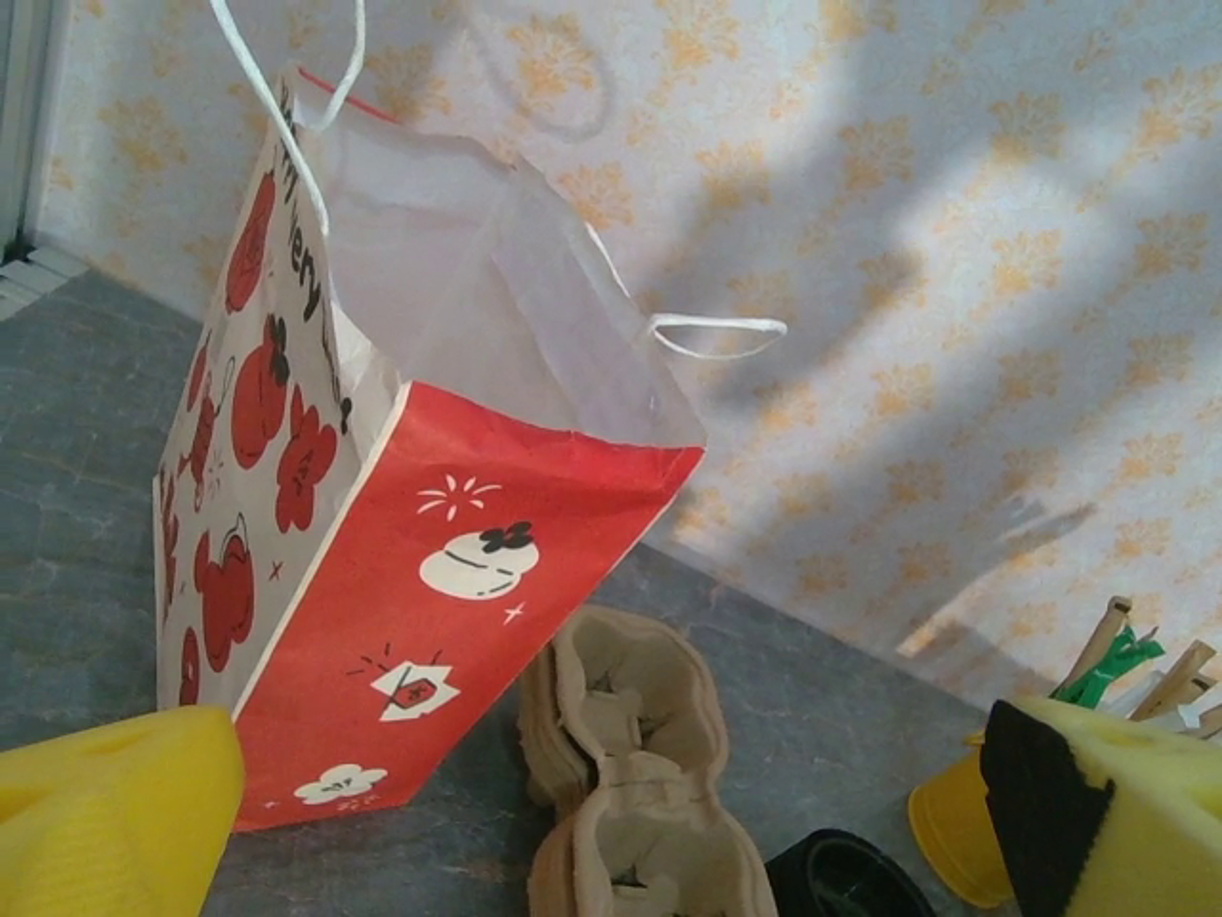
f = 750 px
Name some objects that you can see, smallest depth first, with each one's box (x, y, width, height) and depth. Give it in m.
1. red paper gift bag: [155, 71, 548, 758], 0.189 m
2. black cup: [766, 829, 170, 88], 0.430 m
3. cardboard egg carton: [519, 606, 258, 311], 0.436 m
4. yellow bucket: [907, 737, 107, 172], 0.550 m

